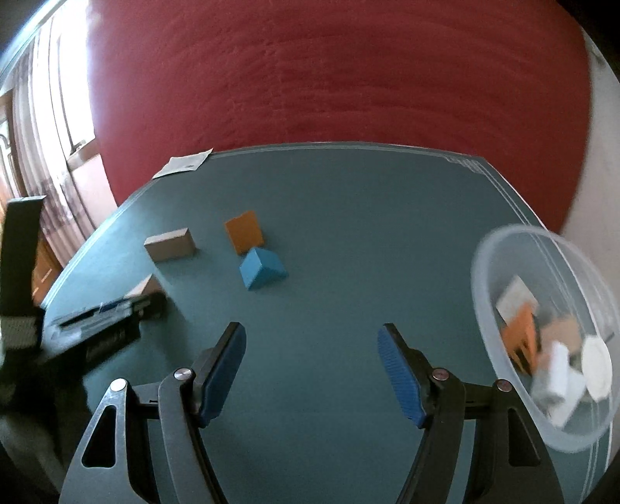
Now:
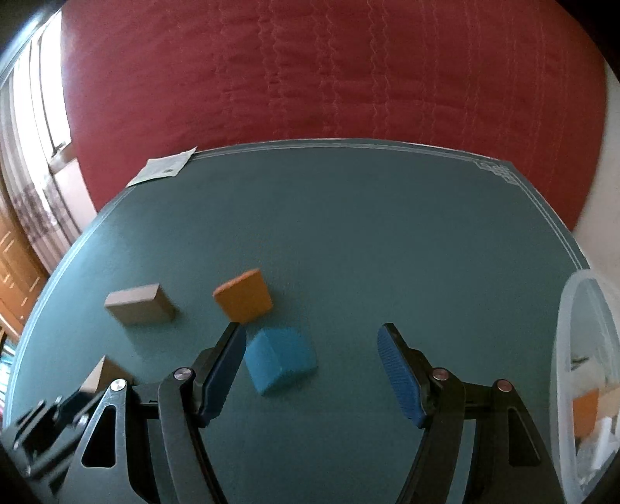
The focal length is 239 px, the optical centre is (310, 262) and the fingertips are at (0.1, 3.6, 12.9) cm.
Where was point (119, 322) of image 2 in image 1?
[152, 260]
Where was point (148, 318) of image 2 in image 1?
[176, 254]
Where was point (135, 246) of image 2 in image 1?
[164, 215]
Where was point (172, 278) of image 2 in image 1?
[195, 229]
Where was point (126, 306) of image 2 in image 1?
[161, 243]
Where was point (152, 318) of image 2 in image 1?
[178, 254]
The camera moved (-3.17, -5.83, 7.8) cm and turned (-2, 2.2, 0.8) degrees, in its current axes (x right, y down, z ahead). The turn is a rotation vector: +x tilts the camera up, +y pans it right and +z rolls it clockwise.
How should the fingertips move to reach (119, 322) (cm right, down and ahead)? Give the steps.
Match in image 1: (152, 260)
Lens distortion: too large to triangulate
Estimated depth ≈ 15.4 cm
Right of the camera ≈ -16.8 cm
Down from the camera ≈ 5.3 cm
Offset = (right, down, depth) - fingertips = (-16.8, 5.3, 15.4) - (0.1, 3.6, 12.9) = (-16.9, 1.7, 2.5) cm
Between the fingers? no
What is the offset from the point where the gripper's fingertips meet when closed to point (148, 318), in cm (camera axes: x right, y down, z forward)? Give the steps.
Match in image 1: (176, 254)
Lens distortion: too large to triangulate
Estimated depth ≈ 14.9 cm
Right of the camera ≈ -12.4 cm
Down from the camera ≈ 4.3 cm
Offset = (right, down, depth) - fingertips = (-12.4, 4.3, 14.9) - (0.1, 3.6, 12.9) = (-12.5, 0.7, 2.0) cm
Between the fingers? no
